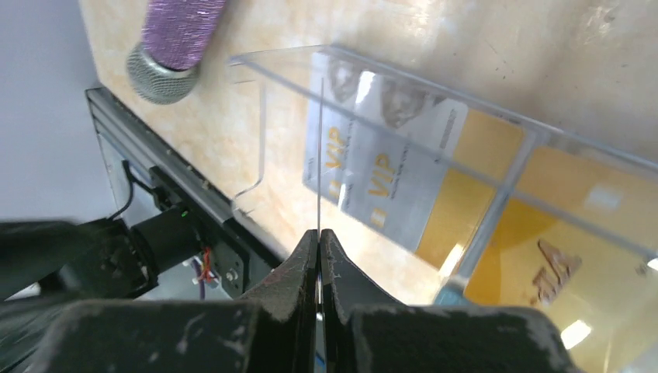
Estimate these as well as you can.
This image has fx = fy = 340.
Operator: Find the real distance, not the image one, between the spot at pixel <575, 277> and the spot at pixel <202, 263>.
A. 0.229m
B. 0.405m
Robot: B
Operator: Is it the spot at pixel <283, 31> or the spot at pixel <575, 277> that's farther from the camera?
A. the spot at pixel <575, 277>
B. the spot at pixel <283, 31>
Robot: B
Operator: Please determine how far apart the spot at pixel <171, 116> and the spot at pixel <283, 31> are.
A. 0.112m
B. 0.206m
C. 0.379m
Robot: B
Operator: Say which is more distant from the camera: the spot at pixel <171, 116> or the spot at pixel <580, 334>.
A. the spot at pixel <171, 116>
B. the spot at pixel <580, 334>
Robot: A
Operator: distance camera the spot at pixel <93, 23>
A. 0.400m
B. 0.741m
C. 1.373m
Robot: A
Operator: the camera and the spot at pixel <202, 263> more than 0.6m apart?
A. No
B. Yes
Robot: A
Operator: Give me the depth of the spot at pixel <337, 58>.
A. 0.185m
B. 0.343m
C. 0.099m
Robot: A
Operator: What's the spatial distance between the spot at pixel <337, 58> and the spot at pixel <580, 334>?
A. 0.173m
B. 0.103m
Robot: A
